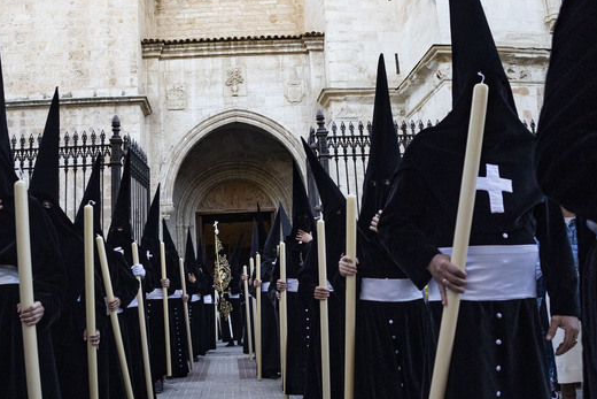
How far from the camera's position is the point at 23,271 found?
253cm

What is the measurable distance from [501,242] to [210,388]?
6695 millimetres

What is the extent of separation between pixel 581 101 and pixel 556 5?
1587 centimetres

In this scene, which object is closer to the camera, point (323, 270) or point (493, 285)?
point (493, 285)

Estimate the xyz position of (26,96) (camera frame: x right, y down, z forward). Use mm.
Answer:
(-7182, -2705, 15097)

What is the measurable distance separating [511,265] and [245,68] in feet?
48.5

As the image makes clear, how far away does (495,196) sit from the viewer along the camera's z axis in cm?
256

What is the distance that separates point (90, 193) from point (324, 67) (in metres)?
12.7

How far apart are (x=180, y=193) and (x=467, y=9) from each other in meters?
16.3

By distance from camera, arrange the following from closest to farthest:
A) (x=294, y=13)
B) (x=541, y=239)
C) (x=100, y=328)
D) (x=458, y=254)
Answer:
(x=458, y=254)
(x=541, y=239)
(x=100, y=328)
(x=294, y=13)

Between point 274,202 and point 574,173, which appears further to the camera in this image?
point 274,202

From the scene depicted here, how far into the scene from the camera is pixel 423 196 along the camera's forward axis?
2.77 m

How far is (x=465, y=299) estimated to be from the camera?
2.51m

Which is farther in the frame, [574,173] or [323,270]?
[323,270]

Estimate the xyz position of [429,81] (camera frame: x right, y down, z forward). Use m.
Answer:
(3.18, -2.85, 14.48)

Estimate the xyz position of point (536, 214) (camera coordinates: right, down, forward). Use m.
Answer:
(1.12, 0.08, 2.78)

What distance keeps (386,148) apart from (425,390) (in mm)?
1651

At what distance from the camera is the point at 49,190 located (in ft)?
11.8

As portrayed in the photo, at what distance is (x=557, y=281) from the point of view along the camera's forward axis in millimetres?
2682

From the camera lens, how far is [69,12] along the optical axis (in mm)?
15820

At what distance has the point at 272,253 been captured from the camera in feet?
34.4

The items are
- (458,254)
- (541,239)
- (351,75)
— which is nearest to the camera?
(458,254)

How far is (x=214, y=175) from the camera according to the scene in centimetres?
1894
